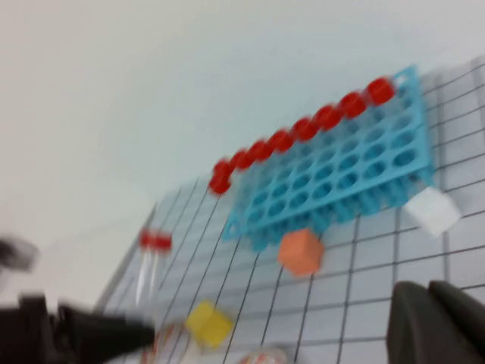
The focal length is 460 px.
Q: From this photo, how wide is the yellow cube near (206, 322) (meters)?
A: 0.05 metres.
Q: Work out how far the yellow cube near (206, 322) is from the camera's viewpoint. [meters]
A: 0.49 metres.
